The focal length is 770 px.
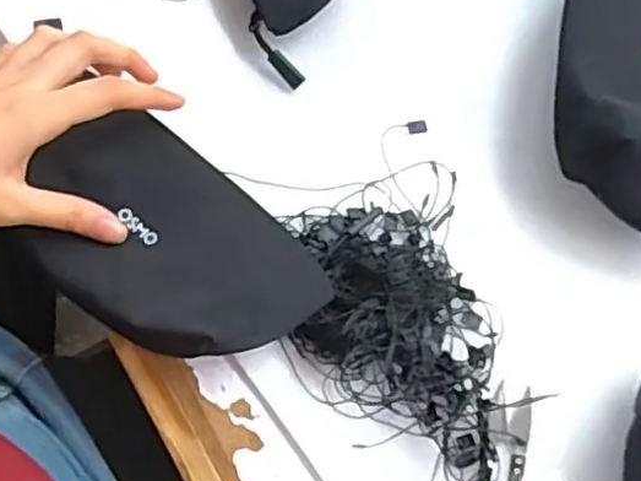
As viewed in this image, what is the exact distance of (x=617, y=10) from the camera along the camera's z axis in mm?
433

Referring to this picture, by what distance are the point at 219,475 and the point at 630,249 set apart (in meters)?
0.256

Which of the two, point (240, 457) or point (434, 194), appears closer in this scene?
point (240, 457)

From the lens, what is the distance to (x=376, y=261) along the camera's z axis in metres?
0.412

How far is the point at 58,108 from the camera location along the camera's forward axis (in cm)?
35.8

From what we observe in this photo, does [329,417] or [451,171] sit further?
[451,171]

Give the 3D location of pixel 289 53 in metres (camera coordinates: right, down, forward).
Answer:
(-0.019, -0.106, 0.444)

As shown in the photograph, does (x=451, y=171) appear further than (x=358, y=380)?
Yes

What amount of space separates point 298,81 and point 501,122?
11.8cm

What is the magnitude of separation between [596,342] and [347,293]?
0.139 metres

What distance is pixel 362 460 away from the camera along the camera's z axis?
397 mm

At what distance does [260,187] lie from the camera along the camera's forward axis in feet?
1.391

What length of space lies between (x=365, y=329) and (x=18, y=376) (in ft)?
0.673

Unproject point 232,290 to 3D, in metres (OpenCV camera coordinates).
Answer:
(-0.044, 0.025, 0.374)

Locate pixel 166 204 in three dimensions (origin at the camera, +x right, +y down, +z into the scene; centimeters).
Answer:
(-8.2, -1.9, 39.8)

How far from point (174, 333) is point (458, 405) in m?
0.149

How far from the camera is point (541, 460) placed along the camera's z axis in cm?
41.1

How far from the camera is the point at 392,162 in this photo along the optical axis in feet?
1.447

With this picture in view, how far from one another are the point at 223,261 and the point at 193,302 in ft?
0.089

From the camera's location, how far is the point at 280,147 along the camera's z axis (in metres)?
0.433

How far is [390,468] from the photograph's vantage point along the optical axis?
0.394m
